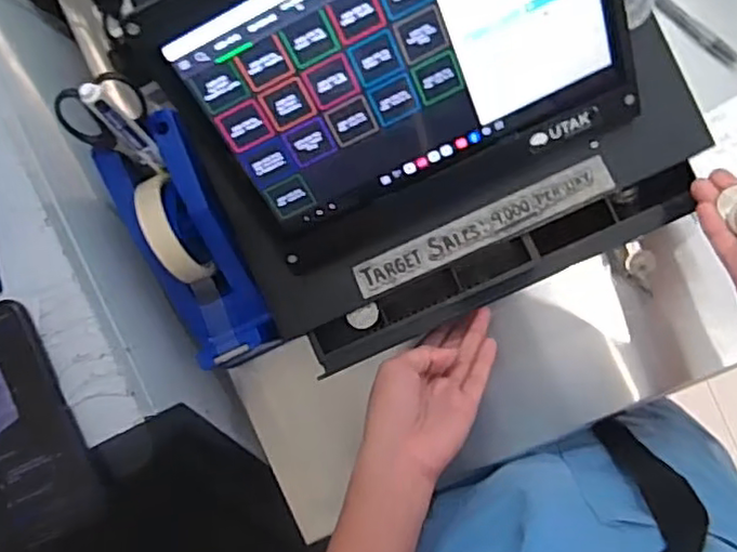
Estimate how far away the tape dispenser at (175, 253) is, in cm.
53.5
